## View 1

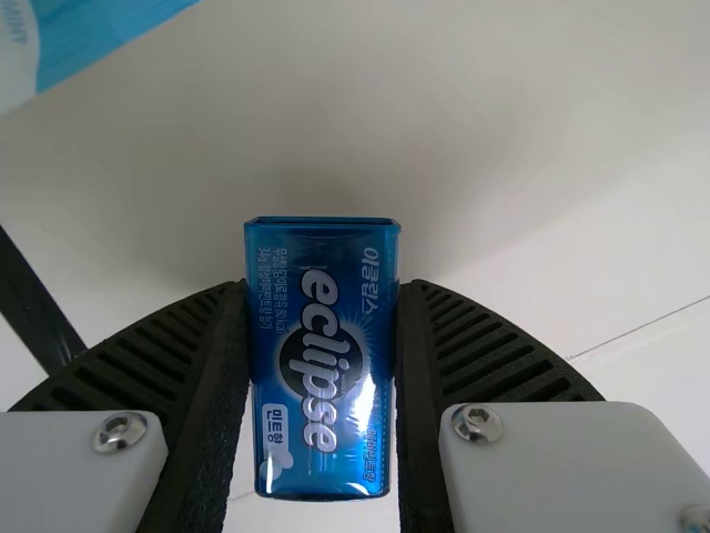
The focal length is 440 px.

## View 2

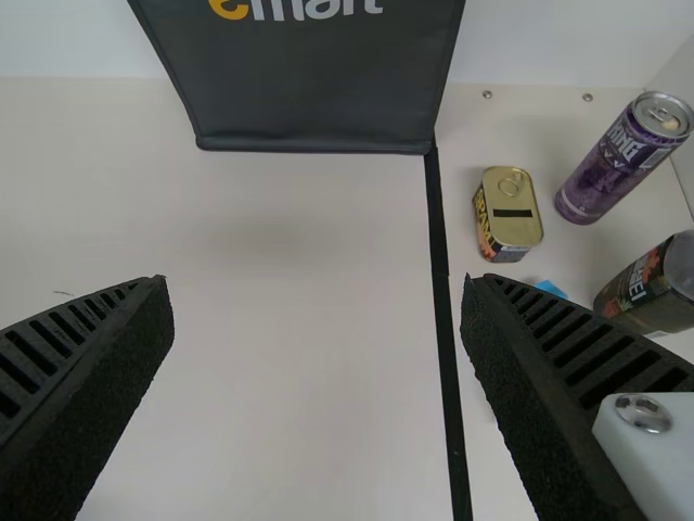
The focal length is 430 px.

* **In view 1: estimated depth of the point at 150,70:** 13.0 centimeters
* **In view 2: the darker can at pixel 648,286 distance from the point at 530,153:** 24.6 centimeters
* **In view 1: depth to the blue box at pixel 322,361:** 10.8 centimeters
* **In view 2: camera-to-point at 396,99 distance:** 46.9 centimeters
